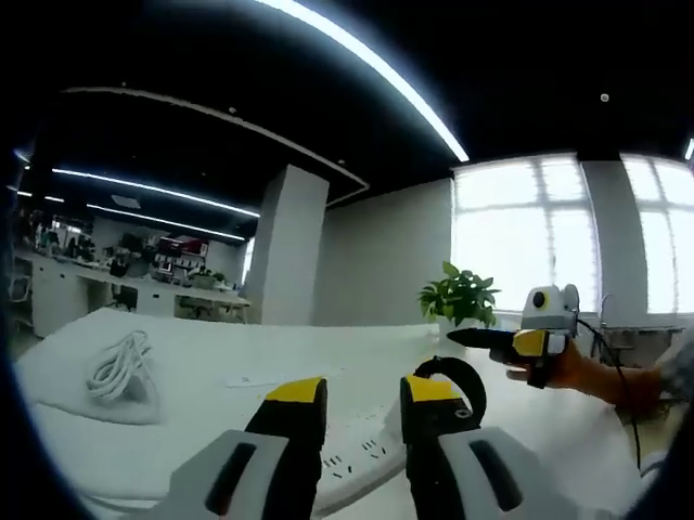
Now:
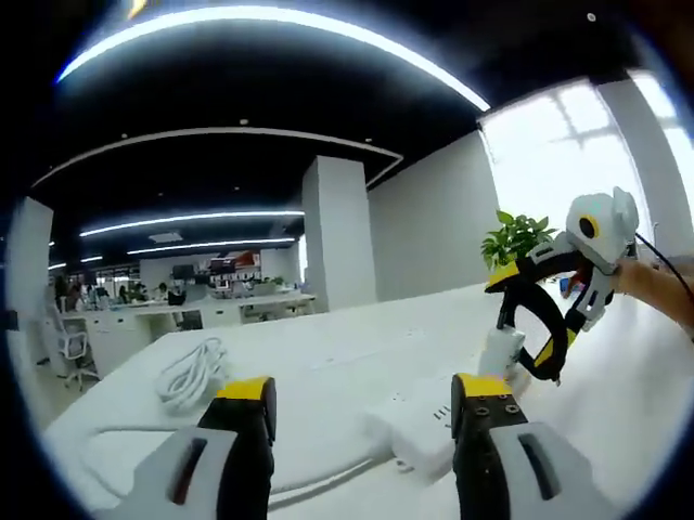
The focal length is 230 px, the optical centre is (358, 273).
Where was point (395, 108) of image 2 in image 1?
[377, 138]
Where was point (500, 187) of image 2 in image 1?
[456, 239]
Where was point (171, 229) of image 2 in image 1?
[133, 194]
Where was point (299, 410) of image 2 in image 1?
[209, 425]
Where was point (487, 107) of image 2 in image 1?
[465, 158]
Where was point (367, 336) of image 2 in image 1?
[287, 362]
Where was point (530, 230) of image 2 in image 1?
[473, 286]
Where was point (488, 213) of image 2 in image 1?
[436, 262]
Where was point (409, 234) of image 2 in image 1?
[355, 262]
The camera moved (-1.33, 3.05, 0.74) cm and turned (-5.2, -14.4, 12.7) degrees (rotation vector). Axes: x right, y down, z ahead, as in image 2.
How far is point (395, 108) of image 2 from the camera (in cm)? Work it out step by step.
Same point in image 1: (377, 138)
Lens distortion: too large to triangulate
Depth by eye ≈ 212.3 cm
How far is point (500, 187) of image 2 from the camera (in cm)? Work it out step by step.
Same point in image 1: (456, 239)
Lens distortion: too large to triangulate
Depth by eye ≈ 205.4 cm
